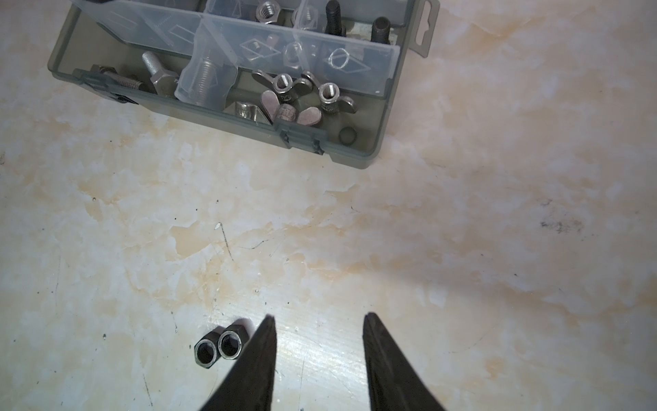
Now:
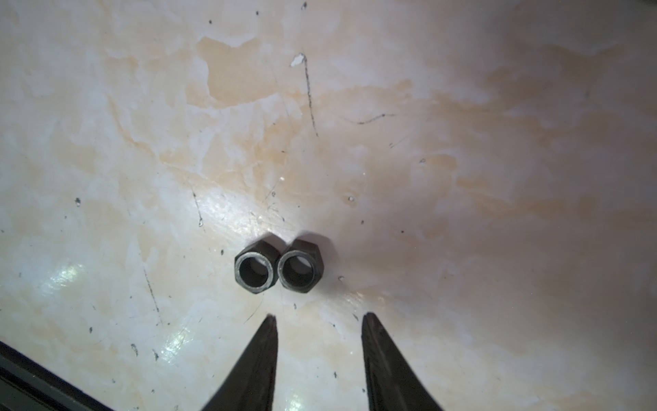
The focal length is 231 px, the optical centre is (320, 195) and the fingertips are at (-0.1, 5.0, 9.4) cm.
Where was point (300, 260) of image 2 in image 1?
[231, 337]
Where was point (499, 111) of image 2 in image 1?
[316, 225]
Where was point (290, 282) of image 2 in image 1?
[227, 354]
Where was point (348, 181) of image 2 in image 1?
[253, 281]
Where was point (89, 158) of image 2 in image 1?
[113, 306]
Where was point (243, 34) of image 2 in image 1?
[191, 220]
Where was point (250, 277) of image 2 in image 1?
[205, 358]
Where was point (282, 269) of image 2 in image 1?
[221, 346]
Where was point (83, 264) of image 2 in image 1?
[104, 382]
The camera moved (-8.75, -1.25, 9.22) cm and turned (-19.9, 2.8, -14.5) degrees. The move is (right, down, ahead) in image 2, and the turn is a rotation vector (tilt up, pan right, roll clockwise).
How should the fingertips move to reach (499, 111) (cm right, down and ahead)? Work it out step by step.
Match in image 1: (316, 225)
Lens distortion: small
With the camera's turn undone = (316, 225) rotated by (19.9, -2.8, 14.5) degrees = (307, 141)
Shift in x = 307 - 499 = -192 px
Pixels from centre = 307 - 320 = -13 px
Depth = (focal length · move right - pixels from centre · move ahead) / shift = (231 · (-8.75) - (-13) · 9.22) / (-192) = (-2021.25 - (-119.86)) / (-192) = -1901.39 / (-192) = 9.9 cm
Right of the camera ≈ 7.7 cm
Down from the camera ≈ -3.4 cm
From the fingertips = (right, down, depth) - fingertips = (7.7, -3.4, 9.9) - (-0.1, 5.0, 9.4) = (7.8, -8.4, 0.5) cm
Would closing now pinch that exact spot? no
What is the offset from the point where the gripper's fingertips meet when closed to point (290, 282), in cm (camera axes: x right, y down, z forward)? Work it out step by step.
Match in image 1: (227, 354)
Lens distortion: small
With the camera's turn undone = (227, 354) rotated by (19.9, -2.8, 14.5) degrees = (204, 233)
Shift in x = 204 - 290 = -86 px
Pixels from centre = 204 - 320 = -116 px
Depth = (focal length · move right - pixels from centre · move ahead) / shift = (231 · (-8.75) - (-116) · 9.22) / (-86) = (-2021.25 - (-1069.52)) / (-86) = -951.73 / (-86) = 11.1 cm
Right of the camera ≈ -1.4 cm
Down from the camera ≈ 3.9 cm
From the fingertips = (right, down, depth) - fingertips = (-1.4, 3.9, 11.1) - (-0.1, 5.0, 9.4) = (-1.3, -1.1, 1.7) cm
Would closing now pinch that exact spot? no
